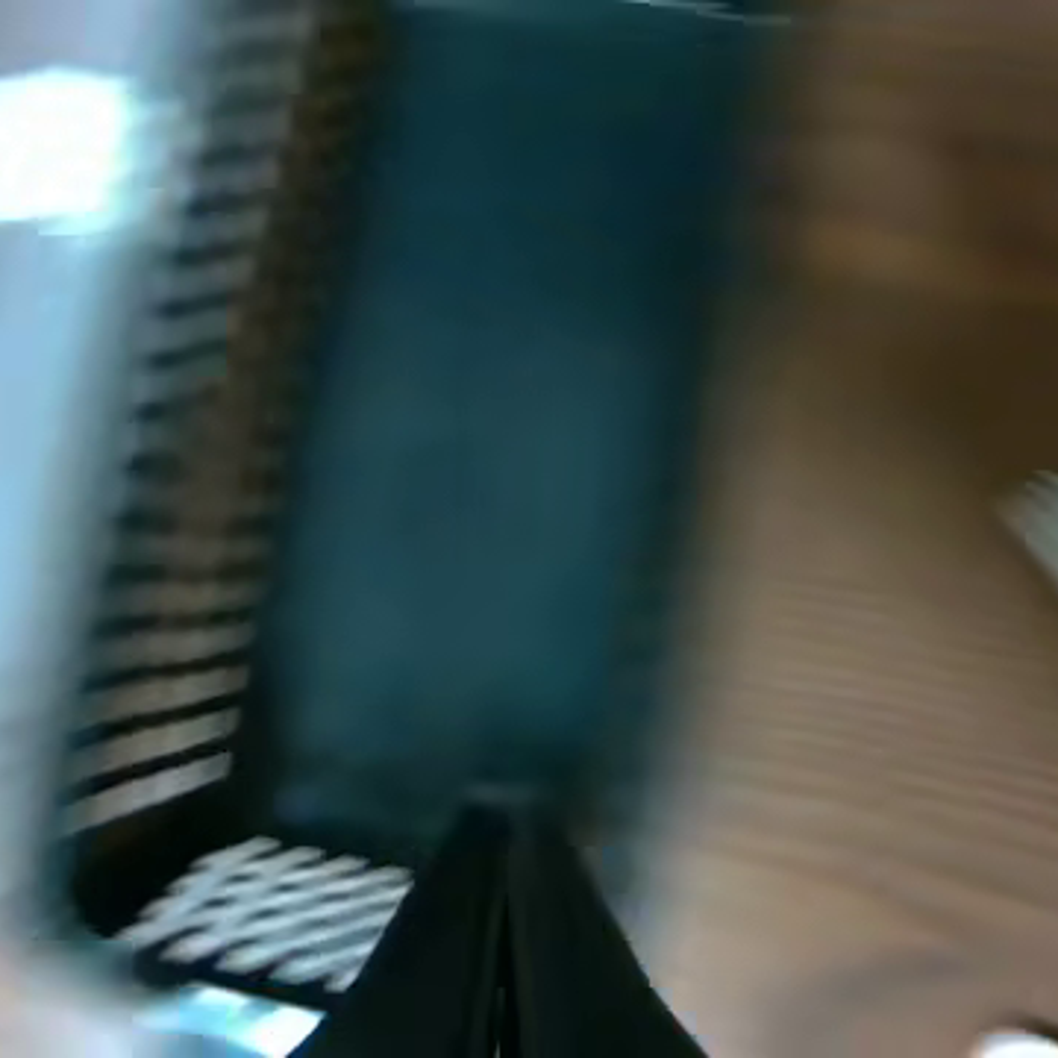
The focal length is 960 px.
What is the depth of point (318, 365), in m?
0.286
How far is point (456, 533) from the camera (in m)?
0.279
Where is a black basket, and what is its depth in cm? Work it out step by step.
Pixel: (421, 336)
Edge pixels: (127, 462), (681, 532)
Apparent span = √((681 - 127)² + (532 - 462)²) = 558 px
Physical span ≈ 16.1 cm
Distance = focal length · physical span / apparent span = 960 · 16.1 / 558 = 27.7 cm
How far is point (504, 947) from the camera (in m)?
0.069
